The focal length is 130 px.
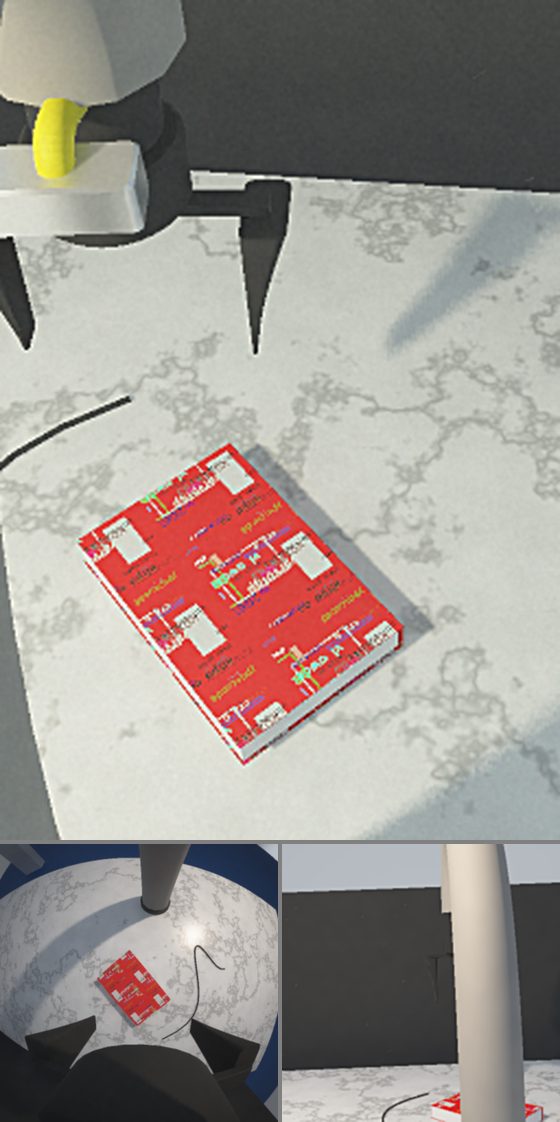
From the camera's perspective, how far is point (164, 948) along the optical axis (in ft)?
1.118

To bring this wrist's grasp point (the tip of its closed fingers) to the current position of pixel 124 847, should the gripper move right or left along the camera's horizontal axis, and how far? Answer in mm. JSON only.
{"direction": "left", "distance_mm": 200}

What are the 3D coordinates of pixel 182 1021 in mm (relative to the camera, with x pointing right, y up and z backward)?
(131, -117, -350)

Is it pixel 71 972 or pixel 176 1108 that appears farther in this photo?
pixel 71 972

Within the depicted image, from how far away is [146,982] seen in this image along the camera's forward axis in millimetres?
324

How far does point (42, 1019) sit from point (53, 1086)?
1.132 ft

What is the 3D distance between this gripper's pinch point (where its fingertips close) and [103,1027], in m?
0.272

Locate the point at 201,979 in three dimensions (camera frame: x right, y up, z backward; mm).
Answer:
(183, 12, -341)

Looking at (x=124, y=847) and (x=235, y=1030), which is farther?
(x=124, y=847)

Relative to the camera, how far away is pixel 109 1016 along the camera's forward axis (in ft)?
1.174

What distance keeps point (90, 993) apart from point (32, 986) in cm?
26.9

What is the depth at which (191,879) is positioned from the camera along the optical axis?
1.051ft

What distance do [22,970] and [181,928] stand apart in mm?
620

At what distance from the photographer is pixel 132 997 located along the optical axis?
0.327m

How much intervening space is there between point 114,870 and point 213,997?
56.5 centimetres

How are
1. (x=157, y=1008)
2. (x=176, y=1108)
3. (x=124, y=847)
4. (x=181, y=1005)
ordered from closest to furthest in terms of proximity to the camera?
(x=176, y=1108)
(x=157, y=1008)
(x=181, y=1005)
(x=124, y=847)

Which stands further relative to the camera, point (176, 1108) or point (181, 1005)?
point (181, 1005)

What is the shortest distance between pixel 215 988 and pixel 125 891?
0.422 metres

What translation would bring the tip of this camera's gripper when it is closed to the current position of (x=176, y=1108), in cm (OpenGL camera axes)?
(0.2, 2.4, 11.7)

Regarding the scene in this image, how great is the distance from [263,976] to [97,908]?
66.7cm

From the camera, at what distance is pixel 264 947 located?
0.321 m

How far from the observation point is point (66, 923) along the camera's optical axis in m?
0.347

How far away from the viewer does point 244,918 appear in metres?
0.320

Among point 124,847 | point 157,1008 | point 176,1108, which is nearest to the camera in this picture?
point 176,1108

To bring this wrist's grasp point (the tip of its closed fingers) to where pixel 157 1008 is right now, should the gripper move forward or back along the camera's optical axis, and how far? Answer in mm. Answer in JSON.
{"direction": "forward", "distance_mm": 195}

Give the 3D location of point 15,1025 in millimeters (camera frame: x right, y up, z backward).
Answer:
(-617, -214, -384)

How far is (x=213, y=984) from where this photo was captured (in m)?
0.340
